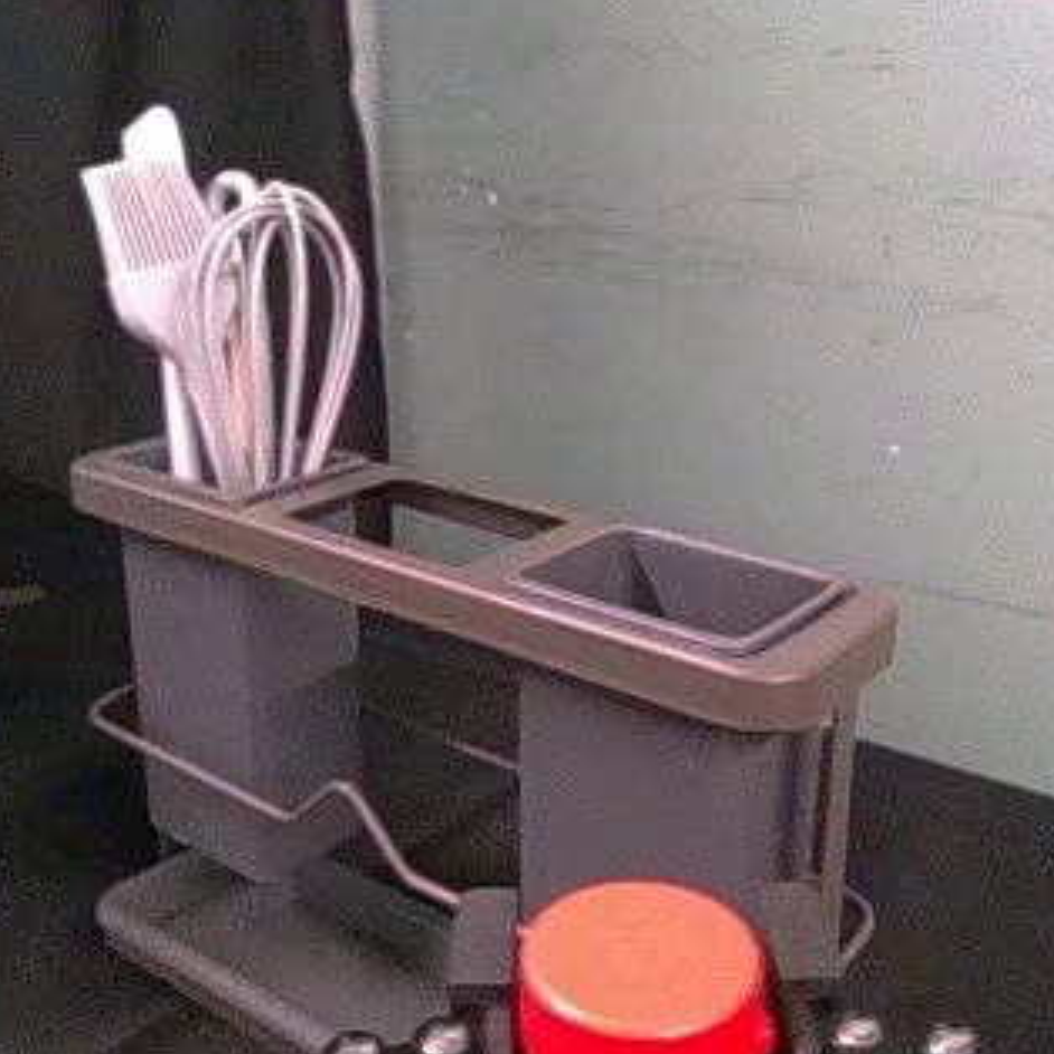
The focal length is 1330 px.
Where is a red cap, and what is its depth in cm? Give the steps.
Position in the image: (642, 975)
Edges: (521, 1035), (773, 1035)
Apparent span = 773 − 521 = 252 px
True span ≈ 2.6 cm
Depth = focal length × true span ÷ apparent span = 1330 × 2.6 ÷ 252 = 13.7 cm
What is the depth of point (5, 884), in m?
0.455
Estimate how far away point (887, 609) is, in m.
0.286
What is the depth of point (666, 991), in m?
0.135
